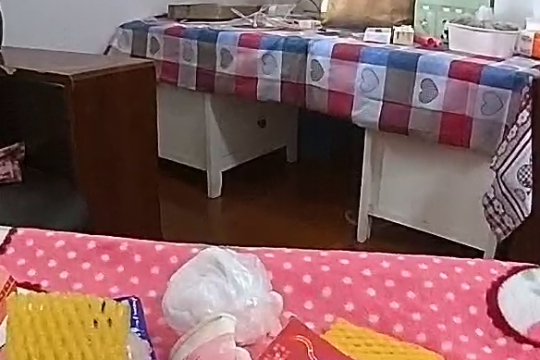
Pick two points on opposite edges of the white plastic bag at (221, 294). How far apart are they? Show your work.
Actual size ≈ 6.8 cm
Edges: (167, 285), (282, 304)
Size in pixels = √((282 − 167)² + (304 − 285)²) = 117 px
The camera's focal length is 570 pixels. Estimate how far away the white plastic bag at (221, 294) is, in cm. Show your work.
Distance from the camera = focal length × actual size ÷ size in pixels = 570 × 6.8 ÷ 117 = 33.1 cm
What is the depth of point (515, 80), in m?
1.09
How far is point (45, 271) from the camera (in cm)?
41.0
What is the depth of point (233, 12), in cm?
176.6
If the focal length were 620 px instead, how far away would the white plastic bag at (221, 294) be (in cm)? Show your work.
Distance from the camera = focal length × actual size ÷ size in pixels = 620 × 6.8 ÷ 117 = 36.0 cm
